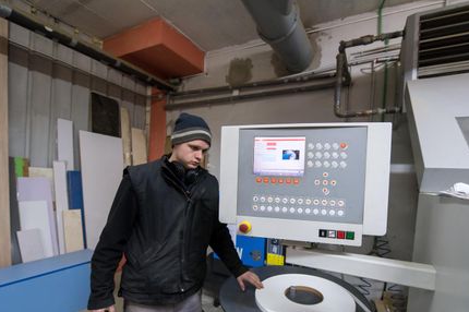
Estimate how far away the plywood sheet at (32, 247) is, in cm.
212.7
